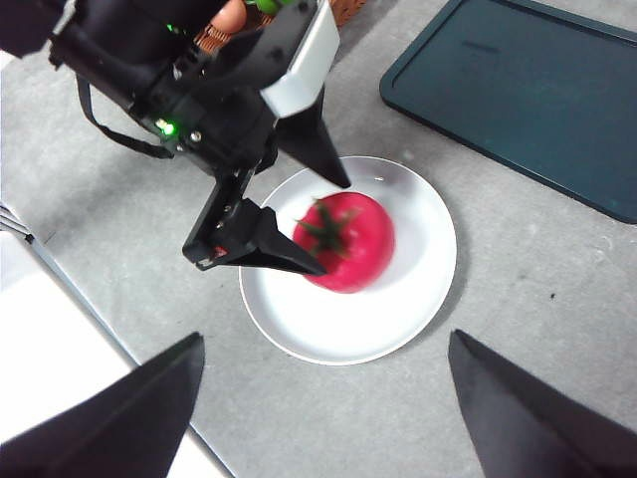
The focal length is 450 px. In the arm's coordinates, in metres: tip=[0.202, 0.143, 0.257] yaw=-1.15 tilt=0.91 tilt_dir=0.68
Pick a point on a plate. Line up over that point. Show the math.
Plate: at (398, 310)
Where the gripper would land: (427, 430)
Gap right in the image: about -0.013 m
Gap up in the image: about 0.087 m
Image right, in the arm's axes = (cos(yaw), sin(yaw)) = (cos(-1.15), sin(-1.15)) = (0.408, -0.913)
Image up, in the arm's axes = (-sin(yaw), cos(yaw)) = (0.913, 0.408)
Move = gap right * image right + gap up * image up = -0.013 * (0.408, -0.913) + 0.087 * (0.913, 0.408) = (0.074, 0.047) m
New position = tip + move = (0.202, 0.143) + (0.074, 0.047) = (0.276, 0.190) m
Length of the move = sqrt(0.074^2 + 0.047^2) = 0.088 m
Lined up before moving (within 0.02 m)? 0.088 >= 0.02, so no
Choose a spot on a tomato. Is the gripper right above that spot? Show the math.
Tomato: at (344, 242)
Where the gripper would land: (427, 430)
Gap right in the image: about -0.041 m
Gap up in the image: about 0.122 m
Image right, in the arm's axes = (cos(yaw), sin(yaw)) = (cos(-1.15), sin(-1.15)) = (0.408, -0.913)
Image up, in the arm's axes = (-sin(yaw), cos(yaw)) = (0.913, 0.408)
Move = gap right * image right + gap up * image up = -0.041 * (0.408, -0.913) + 0.122 * (0.913, 0.408) = (0.095, 0.087) m
New position = tip + move = (0.202, 0.143) + (0.095, 0.087) = (0.297, 0.230) m
Length of the move = sqrt(0.095^2 + 0.087^2) = 0.129 m
Lined up (within 0.02 m)? 0.129 >= 0.02, so no
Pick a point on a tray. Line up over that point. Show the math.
Tray: at (518, 90)
Where the gripper would land: (427, 430)
Gap right in the image: about 0.109 m
Gap up in the image: about 0.277 m
Image right, in the arm's axes = (cos(yaw), sin(yaw)) = (cos(-1.15), sin(-1.15)) = (0.408, -0.913)
Image up, in the arm's axes = (-sin(yaw), cos(yaw)) = (0.913, 0.408)
Move = gap right * image right + gap up * image up = 0.109 * (0.408, -0.913) + 0.277 * (0.913, 0.408) = (0.297, 0.013) m
New position = tip + move = (0.202, 0.143) + (0.297, 0.013) = (0.499, 0.156) m
Length of the move = sqrt(0.297^2 + 0.013^2) = 0.297 m
Lined up before moving (within 0.02 m)? 0.297 >= 0.02, so no
